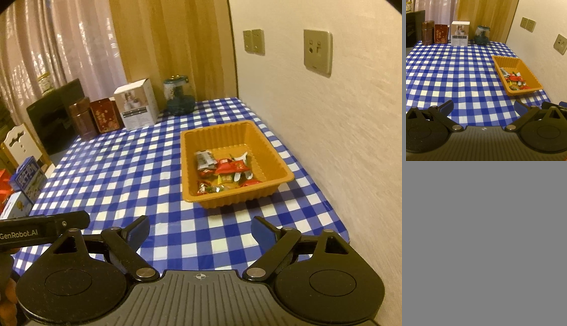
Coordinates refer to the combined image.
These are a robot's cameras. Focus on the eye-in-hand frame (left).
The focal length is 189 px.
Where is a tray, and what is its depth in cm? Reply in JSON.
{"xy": [261, 194], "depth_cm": 37.1}
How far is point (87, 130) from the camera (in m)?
0.75
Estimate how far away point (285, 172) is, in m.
0.35
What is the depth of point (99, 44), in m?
1.20
